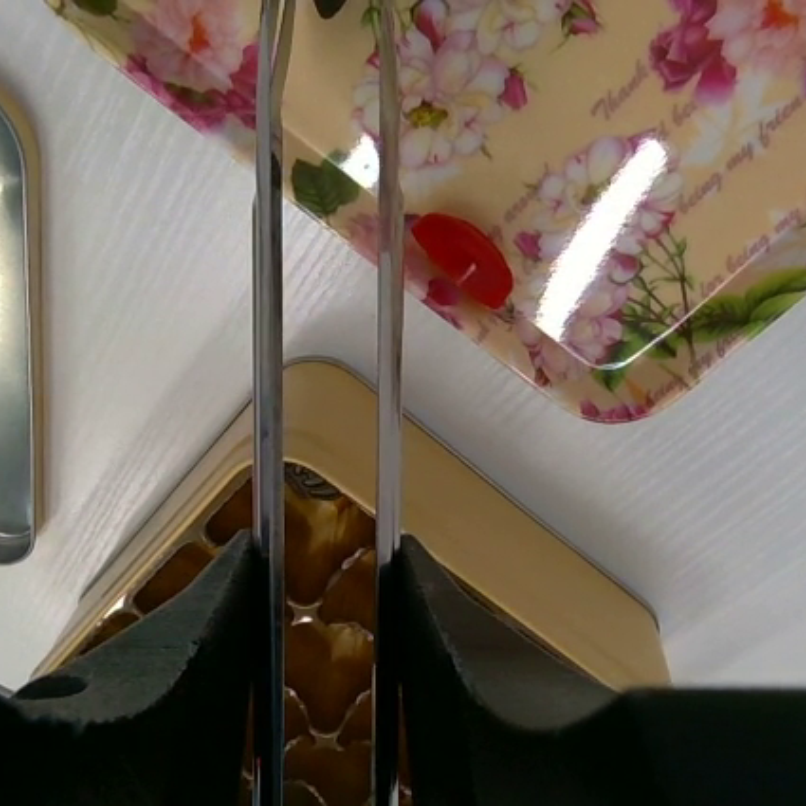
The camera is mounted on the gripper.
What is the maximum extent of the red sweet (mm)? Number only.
32
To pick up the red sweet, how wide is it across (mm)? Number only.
15
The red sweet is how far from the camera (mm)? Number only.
204
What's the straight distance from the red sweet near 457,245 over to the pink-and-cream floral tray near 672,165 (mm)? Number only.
58
